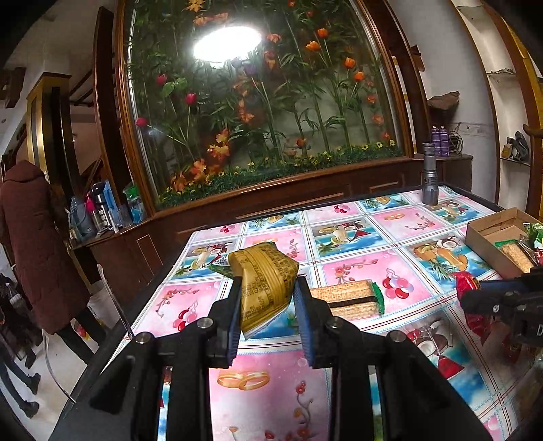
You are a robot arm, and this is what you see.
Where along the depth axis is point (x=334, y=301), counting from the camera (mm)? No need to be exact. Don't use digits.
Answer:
two hundred sixteen millimetres
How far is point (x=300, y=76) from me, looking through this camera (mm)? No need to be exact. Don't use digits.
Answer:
one thousand twenty-seven millimetres
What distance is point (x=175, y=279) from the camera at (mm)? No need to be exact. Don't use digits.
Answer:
three hundred eighty millimetres
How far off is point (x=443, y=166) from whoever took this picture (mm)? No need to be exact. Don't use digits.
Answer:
one thousand twelve millimetres
